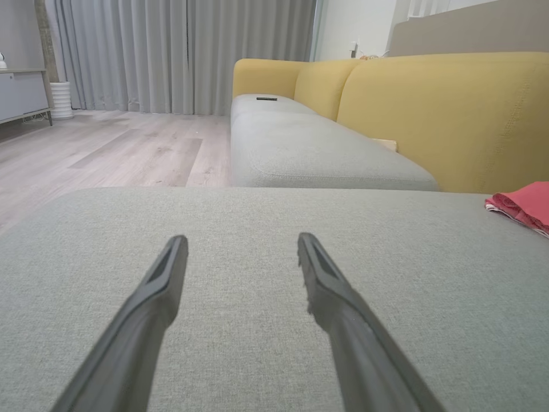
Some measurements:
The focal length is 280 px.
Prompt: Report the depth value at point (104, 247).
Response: Around 0.307 meters

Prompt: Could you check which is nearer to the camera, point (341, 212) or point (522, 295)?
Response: Point (522, 295)

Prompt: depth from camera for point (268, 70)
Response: Around 2.782 meters

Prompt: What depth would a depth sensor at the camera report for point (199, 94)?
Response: Around 3.619 meters

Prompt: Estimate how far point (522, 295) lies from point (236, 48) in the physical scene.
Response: Around 3.836 meters

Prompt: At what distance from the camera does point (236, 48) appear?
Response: Around 3.473 meters

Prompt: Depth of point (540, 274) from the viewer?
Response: Around 0.353 meters

